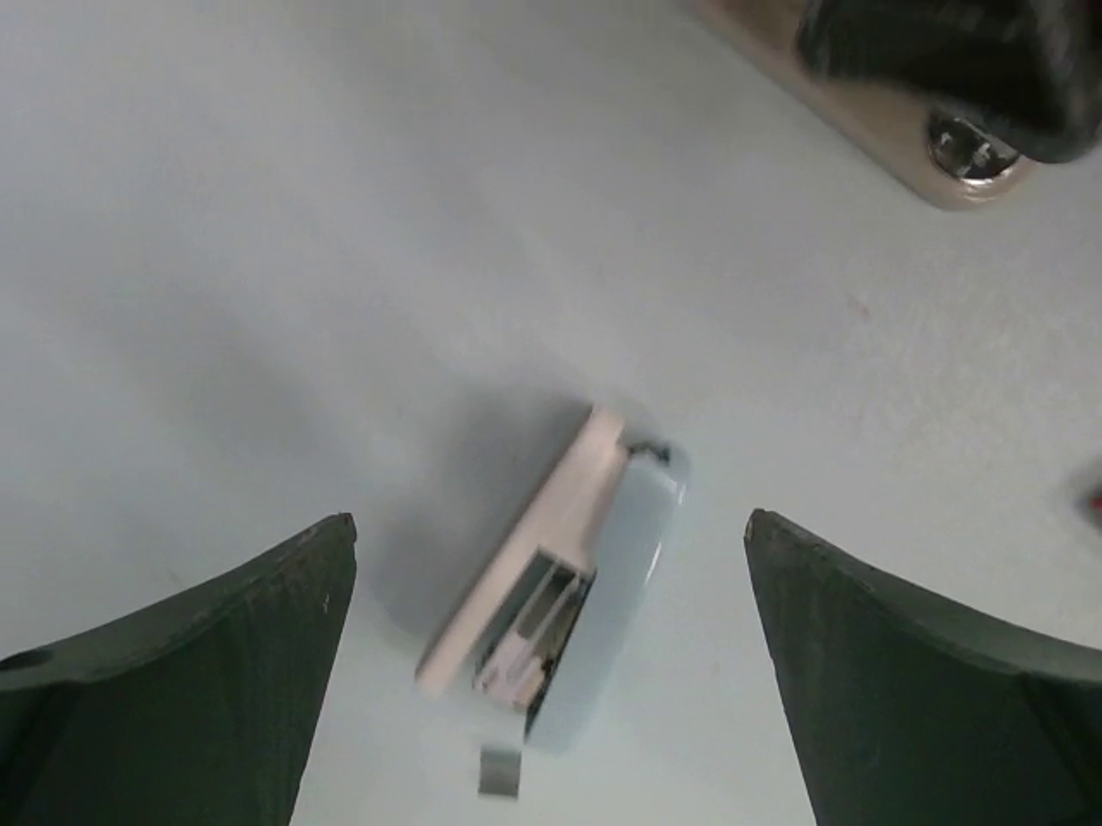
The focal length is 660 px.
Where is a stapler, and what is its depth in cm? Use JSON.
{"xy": [544, 618], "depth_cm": 21.9}
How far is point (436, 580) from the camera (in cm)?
22.2
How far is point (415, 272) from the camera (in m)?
0.202
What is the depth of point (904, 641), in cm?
7.8
